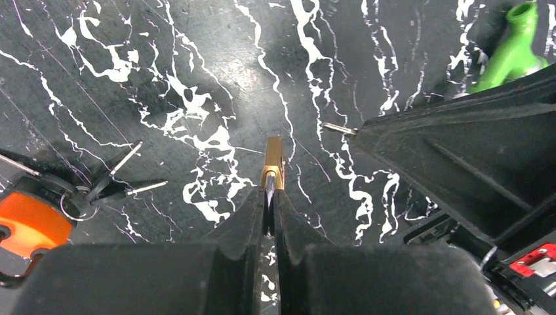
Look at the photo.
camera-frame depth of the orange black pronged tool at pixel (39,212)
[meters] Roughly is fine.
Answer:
about 0.18 m
